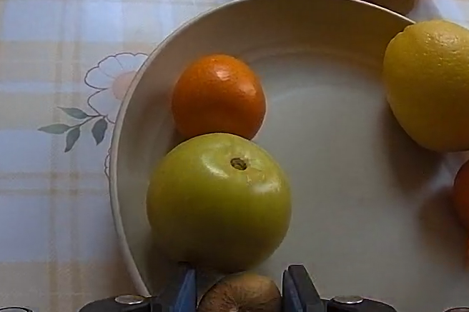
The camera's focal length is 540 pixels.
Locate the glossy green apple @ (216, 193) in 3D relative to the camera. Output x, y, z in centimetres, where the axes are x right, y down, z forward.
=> (-0.6, 1.3, 15.7)
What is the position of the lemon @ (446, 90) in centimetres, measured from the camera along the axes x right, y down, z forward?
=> (8.7, -2.5, 21.0)
